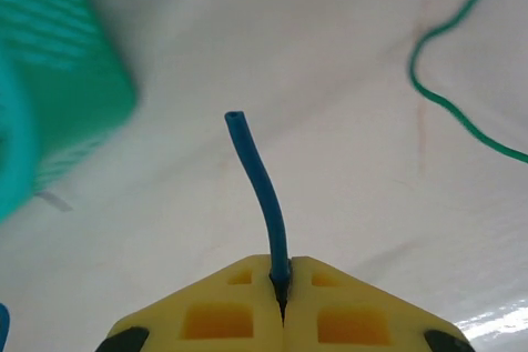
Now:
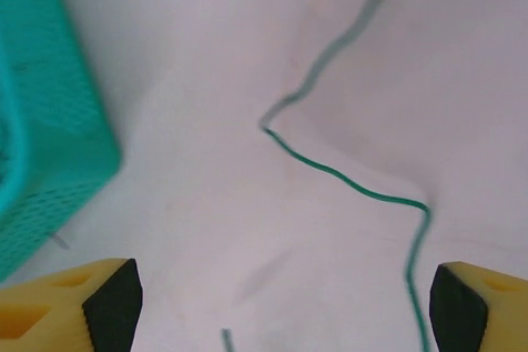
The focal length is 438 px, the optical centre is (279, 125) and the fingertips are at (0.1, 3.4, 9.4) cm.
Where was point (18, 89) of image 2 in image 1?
out of view
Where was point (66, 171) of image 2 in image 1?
[76, 132]
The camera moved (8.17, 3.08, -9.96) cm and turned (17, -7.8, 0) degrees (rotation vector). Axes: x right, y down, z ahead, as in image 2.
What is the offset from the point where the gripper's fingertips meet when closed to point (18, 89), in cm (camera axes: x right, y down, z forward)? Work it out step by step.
Same point in image 1: out of view, so can't triangulate
Estimated depth ≈ 26.5 cm
Right of the camera ≈ -16.0 cm
Down from the camera ≈ -2.2 cm
From the fingertips = (right, down, depth) − fingertips = (-16.0, -2.2, 26.5) − (0.1, 3.4, 9.4) = (-16.1, -5.6, 17.1) cm
Between the fingers? no
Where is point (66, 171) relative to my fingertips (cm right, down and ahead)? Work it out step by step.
Same point in image 1: (76, 132)
Lens distortion: small
Without the rotation = (76, 132) rotated by (-17, 7.8, 0) degrees = (137, 263)
Shift in y = 263 − 171 = 92 px
Pixels from centre = 263 − 125 = 138 px
Depth = (focal length × move down − pixels from centre × move ahead) ÷ shift = (438 × 3.08 − 138 × (-9.96)) ÷ 92 = (1349.04 − (-1374.48)) ÷ 92 = 2723.52 ÷ 92 = 29.6 cm
Right of the camera ≈ -14.6 cm
Down from the camera ≈ 3.1 cm
From the fingertips = (right, down, depth) − fingertips = (-14.6, 3.1, 29.6) − (0.1, 3.4, 9.4) = (-14.7, -0.3, 20.2) cm
Between the fingers? no
